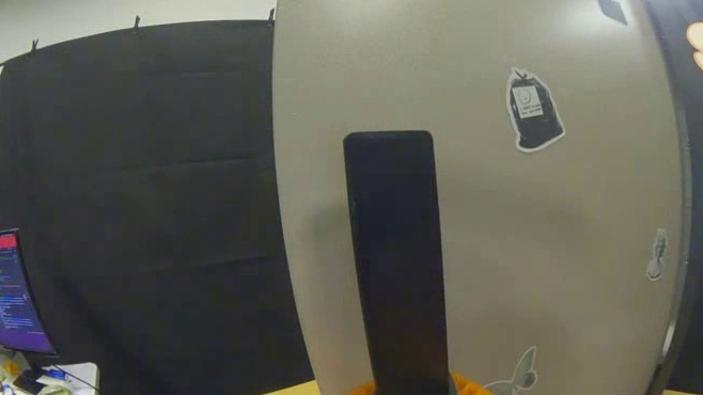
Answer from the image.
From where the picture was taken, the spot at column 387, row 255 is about 11.5 centimetres away.
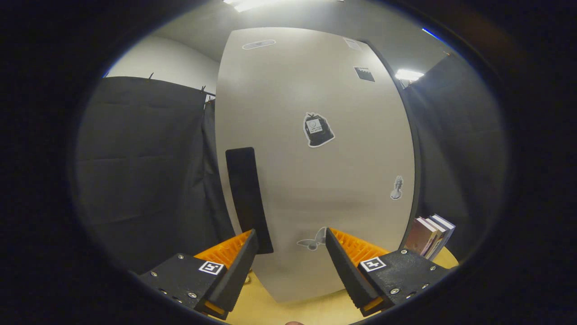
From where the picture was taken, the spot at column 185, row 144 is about 84.9 centimetres away.
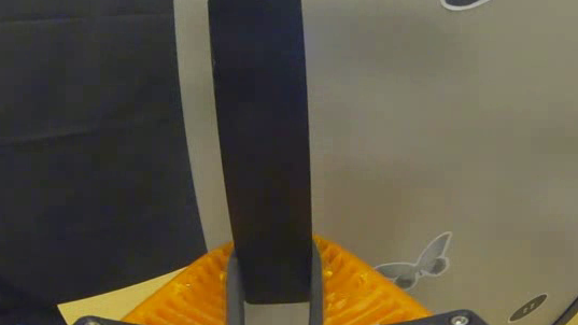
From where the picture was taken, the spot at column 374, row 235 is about 16.1 centimetres away.
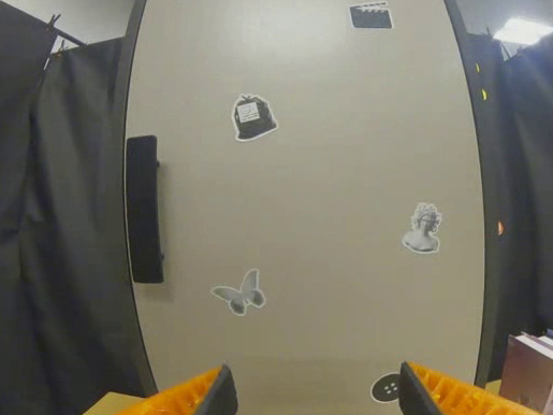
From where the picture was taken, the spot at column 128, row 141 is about 29.2 centimetres away.
